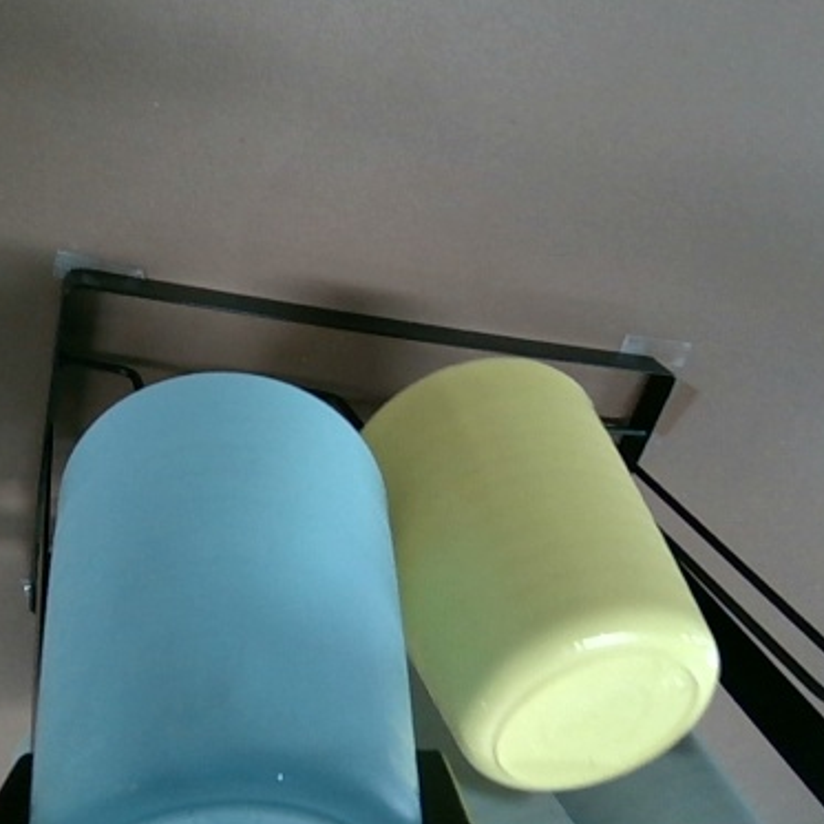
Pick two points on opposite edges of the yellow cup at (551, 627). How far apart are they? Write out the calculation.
Actual span ≈ 10.2 cm
Edges: (427, 376), (624, 772)
Span in pixels = √((624 - 427)² + (772 - 376)²) = 442 px
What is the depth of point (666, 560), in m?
0.182
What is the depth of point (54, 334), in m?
0.277
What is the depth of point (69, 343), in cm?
27.7
